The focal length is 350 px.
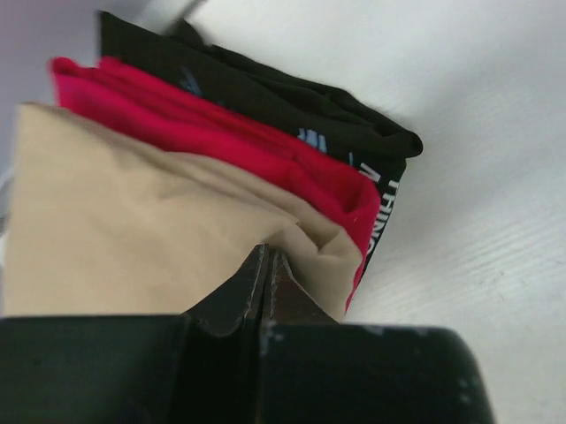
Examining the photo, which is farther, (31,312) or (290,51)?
(31,312)

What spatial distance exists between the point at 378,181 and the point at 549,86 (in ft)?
0.290

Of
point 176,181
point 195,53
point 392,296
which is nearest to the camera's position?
point 176,181

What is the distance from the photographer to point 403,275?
0.694 ft

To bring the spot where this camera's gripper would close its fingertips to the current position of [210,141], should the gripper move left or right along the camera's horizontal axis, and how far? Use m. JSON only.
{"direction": "left", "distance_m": 0.032}

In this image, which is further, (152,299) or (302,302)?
(152,299)

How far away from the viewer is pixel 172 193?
6.71 inches

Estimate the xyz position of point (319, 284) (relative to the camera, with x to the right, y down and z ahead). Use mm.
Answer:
(16, 28, 142)

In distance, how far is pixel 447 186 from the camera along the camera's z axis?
0.189m

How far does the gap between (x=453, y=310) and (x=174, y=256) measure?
164 millimetres

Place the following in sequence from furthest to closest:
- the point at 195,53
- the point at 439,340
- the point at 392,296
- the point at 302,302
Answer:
the point at 392,296 > the point at 195,53 > the point at 302,302 > the point at 439,340

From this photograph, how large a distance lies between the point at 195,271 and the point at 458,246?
0.145 metres

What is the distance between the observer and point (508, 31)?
0.527 feet

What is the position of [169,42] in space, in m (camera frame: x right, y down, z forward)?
(-0.065, -0.100, 0.200)

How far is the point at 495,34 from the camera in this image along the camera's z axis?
0.163 m

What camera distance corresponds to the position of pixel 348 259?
5.64 inches

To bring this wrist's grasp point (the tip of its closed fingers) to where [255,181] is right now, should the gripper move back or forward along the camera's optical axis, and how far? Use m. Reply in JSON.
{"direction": "forward", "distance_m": 0.022}

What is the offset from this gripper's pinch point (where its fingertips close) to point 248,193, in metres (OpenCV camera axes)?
(-0.011, -0.028, 0.019)

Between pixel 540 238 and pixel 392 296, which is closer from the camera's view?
pixel 540 238

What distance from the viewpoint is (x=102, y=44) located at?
213 millimetres

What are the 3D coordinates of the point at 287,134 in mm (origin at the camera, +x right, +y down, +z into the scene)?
(4, -43, 185)

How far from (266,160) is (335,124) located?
39 millimetres

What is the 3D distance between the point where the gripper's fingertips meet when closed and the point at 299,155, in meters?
0.059

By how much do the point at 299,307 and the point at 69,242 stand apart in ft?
0.586

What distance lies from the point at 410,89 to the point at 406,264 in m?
0.100

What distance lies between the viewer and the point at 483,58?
0.548 ft

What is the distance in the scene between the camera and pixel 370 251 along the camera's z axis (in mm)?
207
